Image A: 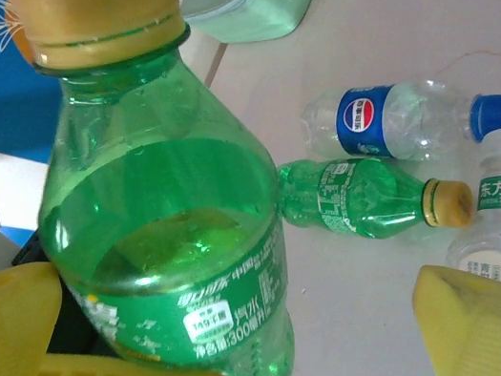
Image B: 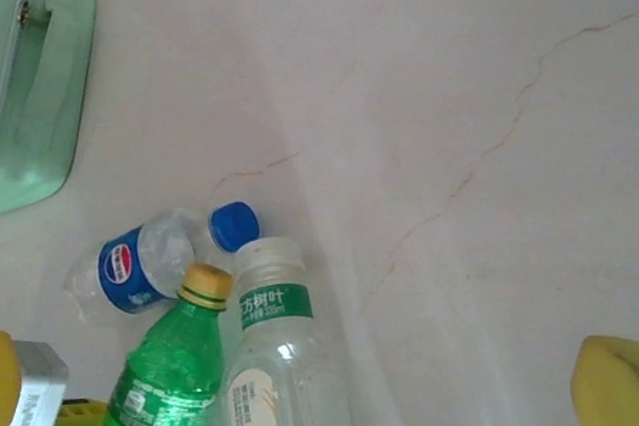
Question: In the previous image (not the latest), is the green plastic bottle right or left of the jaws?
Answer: right

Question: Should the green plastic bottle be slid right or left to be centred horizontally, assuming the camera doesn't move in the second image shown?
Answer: right

